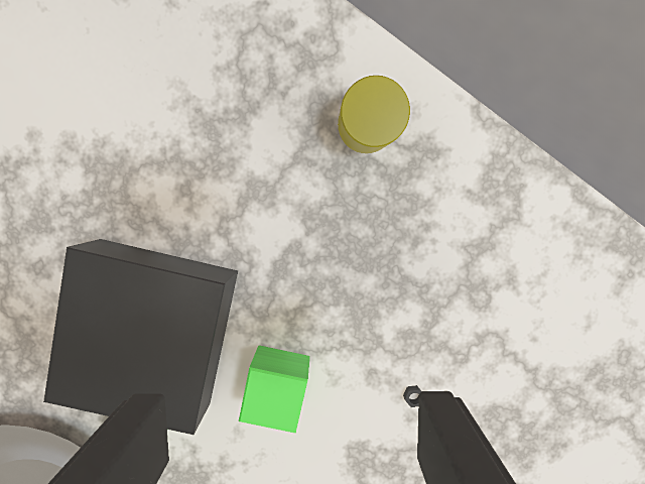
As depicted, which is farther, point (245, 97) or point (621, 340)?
point (621, 340)

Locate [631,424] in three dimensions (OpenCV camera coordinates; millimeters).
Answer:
(228, 134, 296)

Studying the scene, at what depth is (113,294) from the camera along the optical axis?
24.4 cm

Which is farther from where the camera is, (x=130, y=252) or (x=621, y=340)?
(x=621, y=340)

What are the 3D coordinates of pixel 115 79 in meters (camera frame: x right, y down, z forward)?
(-0.136, -0.107, 0.264)

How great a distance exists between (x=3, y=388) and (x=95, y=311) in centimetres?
12.5

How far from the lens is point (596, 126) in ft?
2.324

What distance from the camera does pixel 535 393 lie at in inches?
11.54

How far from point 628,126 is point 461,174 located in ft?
1.867

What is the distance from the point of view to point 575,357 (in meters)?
0.289

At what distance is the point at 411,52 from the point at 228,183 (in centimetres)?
14.8

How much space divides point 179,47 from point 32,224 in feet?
0.518

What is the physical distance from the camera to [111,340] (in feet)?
0.815

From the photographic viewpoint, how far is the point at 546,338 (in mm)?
287

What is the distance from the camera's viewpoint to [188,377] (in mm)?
251

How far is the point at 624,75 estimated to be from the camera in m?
0.552
